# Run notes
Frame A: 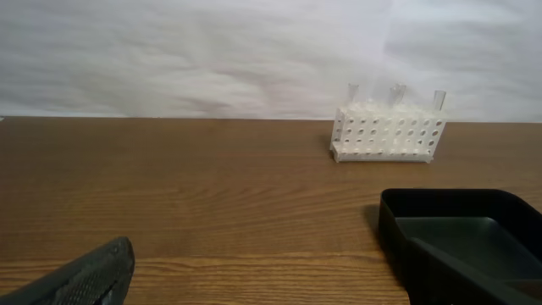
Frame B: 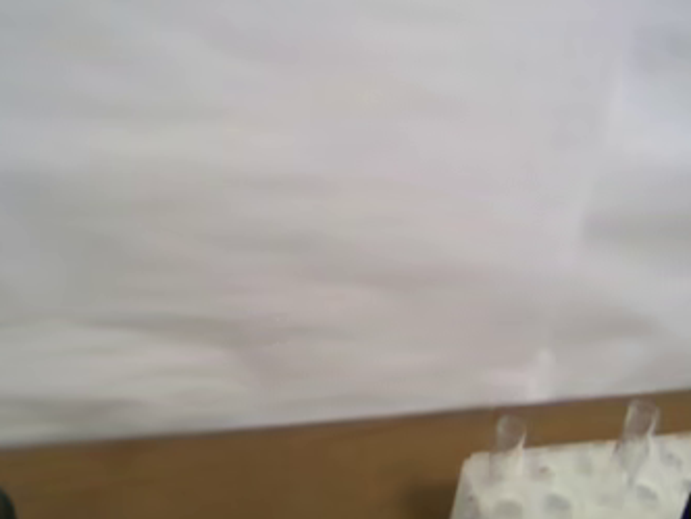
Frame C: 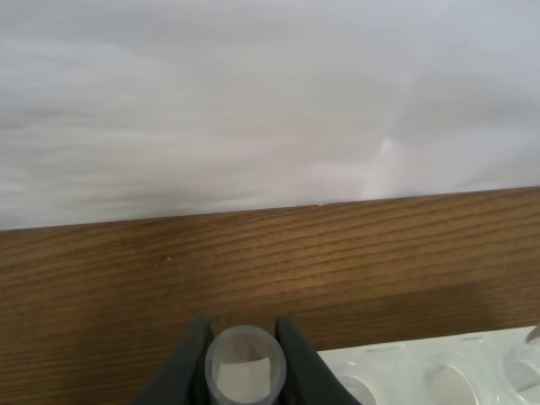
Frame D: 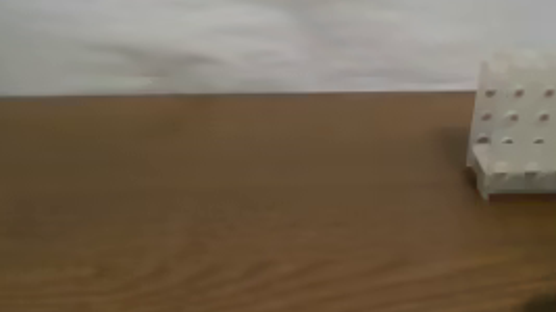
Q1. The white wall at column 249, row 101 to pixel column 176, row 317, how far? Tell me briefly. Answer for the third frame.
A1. Estimated: 0.138 m.

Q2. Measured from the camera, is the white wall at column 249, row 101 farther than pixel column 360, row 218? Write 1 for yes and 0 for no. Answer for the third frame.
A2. 0

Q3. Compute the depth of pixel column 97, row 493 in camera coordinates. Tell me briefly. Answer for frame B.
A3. Around 0.475 m.

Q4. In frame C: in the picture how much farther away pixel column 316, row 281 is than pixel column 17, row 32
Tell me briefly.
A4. Roughly 0.080 m.

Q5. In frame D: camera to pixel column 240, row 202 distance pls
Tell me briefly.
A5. Maybe 0.475 m.

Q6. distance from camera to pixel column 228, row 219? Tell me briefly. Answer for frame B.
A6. Approximately 0.451 m.

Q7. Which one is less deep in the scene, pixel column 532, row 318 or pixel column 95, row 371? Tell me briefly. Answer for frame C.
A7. Closer: pixel column 95, row 371

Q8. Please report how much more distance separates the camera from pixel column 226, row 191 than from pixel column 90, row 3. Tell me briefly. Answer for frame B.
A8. 0.064 m behind.

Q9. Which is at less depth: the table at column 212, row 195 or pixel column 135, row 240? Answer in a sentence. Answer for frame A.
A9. It's pixel column 135, row 240.

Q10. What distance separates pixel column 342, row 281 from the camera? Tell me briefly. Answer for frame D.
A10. Maybe 0.397 m.

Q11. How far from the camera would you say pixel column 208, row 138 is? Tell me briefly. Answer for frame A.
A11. Close to 0.554 m.

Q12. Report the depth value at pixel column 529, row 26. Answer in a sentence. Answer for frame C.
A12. It's roughly 0.215 m from the lens.

